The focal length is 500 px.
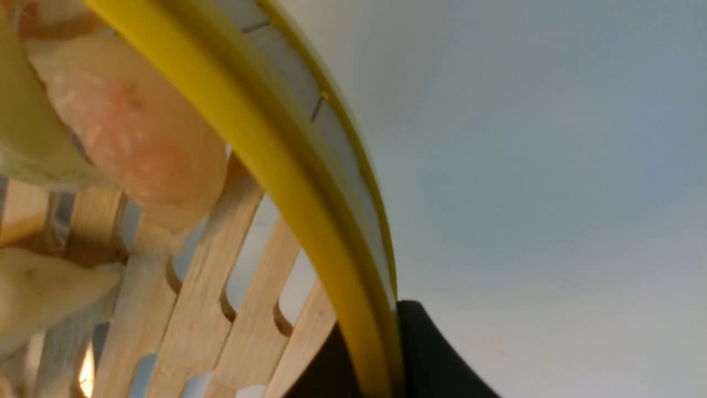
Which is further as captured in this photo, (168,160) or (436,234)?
(436,234)

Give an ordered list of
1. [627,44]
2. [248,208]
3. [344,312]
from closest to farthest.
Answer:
1. [344,312]
2. [248,208]
3. [627,44]

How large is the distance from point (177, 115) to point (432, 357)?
63mm

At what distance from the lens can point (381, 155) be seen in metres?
0.310

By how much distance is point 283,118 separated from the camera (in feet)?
0.197

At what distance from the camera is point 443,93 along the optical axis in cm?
30.1

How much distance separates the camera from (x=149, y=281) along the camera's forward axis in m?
0.115

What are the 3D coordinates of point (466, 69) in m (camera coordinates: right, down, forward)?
(0.061, -0.082, 0.298)

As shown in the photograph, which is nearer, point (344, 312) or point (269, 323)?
point (344, 312)

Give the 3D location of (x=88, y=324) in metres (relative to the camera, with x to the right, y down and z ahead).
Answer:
(-0.066, 0.028, 0.120)

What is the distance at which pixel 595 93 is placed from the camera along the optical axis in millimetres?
288

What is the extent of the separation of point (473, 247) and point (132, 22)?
270 mm

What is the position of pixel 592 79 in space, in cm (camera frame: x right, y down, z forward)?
(13.1, -7.3, 28.8)

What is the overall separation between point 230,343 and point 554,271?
0.229 m

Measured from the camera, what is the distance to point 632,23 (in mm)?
283

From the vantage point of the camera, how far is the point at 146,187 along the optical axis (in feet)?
0.303

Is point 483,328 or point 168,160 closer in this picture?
point 168,160

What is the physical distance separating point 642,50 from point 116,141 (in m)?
0.289

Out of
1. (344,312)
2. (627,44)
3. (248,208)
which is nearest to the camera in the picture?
(344,312)

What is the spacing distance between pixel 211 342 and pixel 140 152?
0.170 ft

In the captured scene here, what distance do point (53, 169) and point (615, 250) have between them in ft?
0.934

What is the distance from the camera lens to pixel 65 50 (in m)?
0.088

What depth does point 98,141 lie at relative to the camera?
9.0 cm
